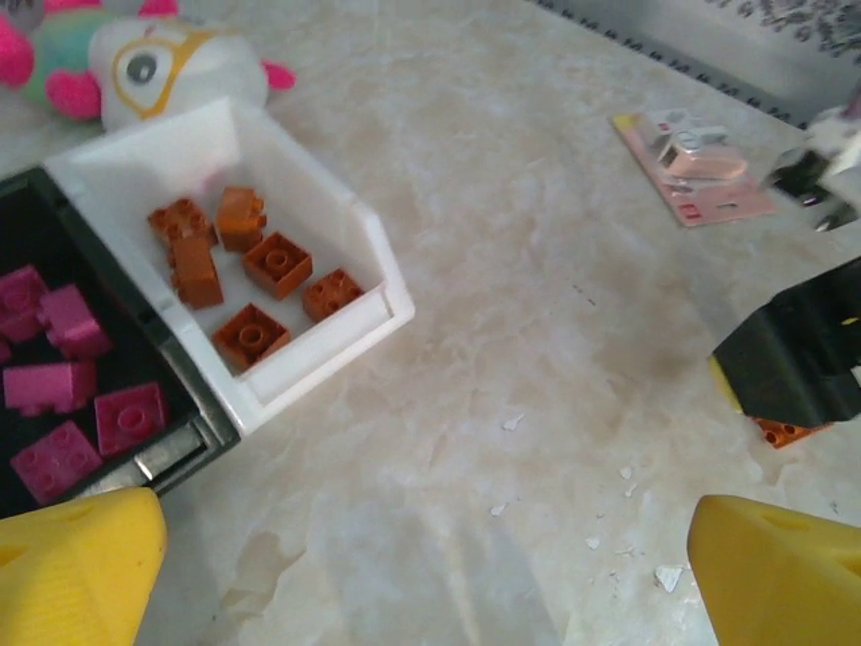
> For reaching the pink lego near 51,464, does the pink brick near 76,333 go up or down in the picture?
Down.
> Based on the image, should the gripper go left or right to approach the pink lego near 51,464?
Left.
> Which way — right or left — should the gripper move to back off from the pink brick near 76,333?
Right.
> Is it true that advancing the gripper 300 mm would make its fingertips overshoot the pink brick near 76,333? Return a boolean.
True
